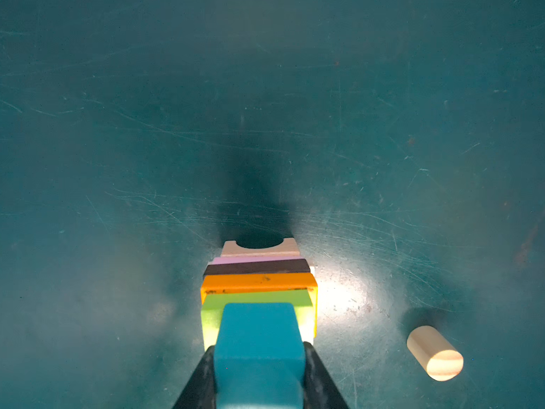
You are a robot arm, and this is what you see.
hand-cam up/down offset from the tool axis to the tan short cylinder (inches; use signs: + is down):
+4.1
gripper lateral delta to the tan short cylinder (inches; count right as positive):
+6.3
